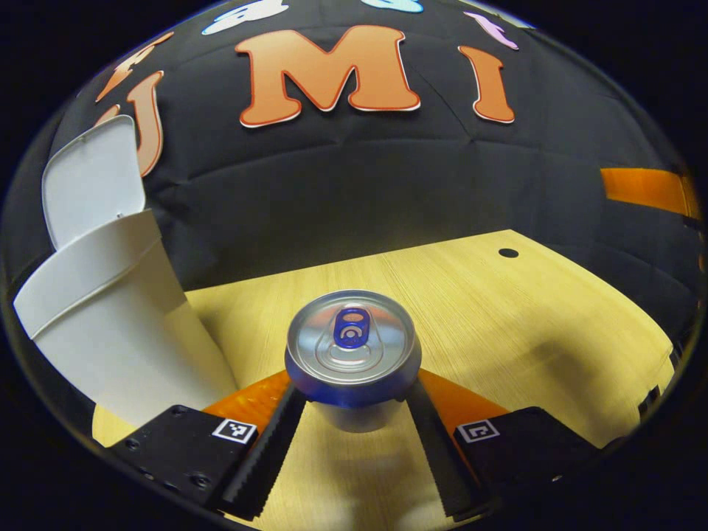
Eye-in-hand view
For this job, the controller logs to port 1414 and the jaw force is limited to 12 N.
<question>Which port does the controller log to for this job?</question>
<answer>The controller logs to port 1414.</answer>
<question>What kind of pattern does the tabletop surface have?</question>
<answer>Light wood grain</answer>
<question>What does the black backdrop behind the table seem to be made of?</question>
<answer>Fabric</answer>
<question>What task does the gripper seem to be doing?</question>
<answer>Gripping a drink can</answer>
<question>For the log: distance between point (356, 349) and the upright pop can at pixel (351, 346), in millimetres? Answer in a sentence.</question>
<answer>The 3D distance between point (356, 349) and the upright pop can at pixel (351, 346) comes to 3mm.</answer>
